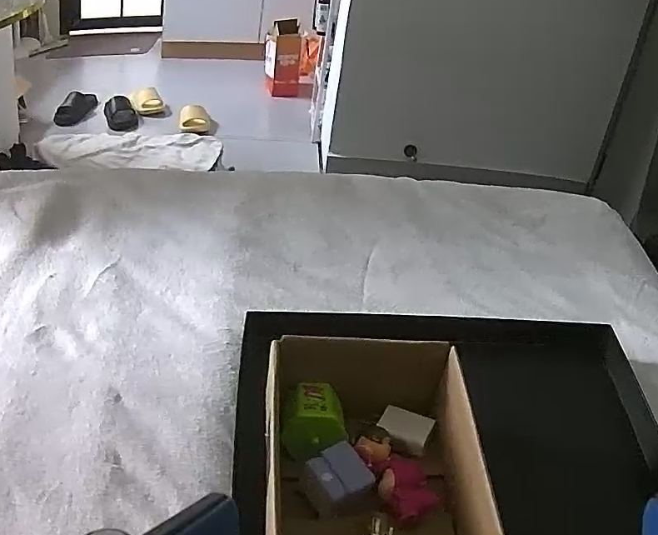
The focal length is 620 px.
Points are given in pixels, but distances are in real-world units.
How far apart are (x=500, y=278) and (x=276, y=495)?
49.5cm

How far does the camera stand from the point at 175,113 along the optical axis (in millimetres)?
2278

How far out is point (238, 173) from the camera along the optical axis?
0.959 meters

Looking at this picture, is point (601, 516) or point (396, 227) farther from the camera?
point (396, 227)

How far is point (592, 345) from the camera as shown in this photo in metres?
0.664

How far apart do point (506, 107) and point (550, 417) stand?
4.880ft

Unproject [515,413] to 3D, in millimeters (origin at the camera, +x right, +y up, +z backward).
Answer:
(184, -144, -584)

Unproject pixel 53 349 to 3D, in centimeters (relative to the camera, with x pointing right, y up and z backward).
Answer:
(-29.8, -7.7, -61.6)

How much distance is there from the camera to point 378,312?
0.720 m

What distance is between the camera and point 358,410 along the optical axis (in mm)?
548

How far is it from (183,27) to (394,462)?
2835 millimetres

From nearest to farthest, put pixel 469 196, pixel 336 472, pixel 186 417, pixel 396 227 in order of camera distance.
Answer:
pixel 336 472, pixel 186 417, pixel 396 227, pixel 469 196

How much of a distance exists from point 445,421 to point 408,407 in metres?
0.051

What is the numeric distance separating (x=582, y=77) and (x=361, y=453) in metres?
1.701

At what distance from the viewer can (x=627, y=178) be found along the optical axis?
180.5 cm

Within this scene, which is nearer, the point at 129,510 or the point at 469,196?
the point at 129,510

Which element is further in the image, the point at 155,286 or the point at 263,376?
the point at 155,286

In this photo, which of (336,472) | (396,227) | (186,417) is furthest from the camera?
(396,227)

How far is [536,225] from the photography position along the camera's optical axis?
912mm

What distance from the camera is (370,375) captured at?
0.526m

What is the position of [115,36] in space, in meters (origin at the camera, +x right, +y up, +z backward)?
(-1.239, 1.314, -3.205)

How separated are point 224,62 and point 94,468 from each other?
2.662 metres

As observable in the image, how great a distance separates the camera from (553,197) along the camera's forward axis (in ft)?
3.257
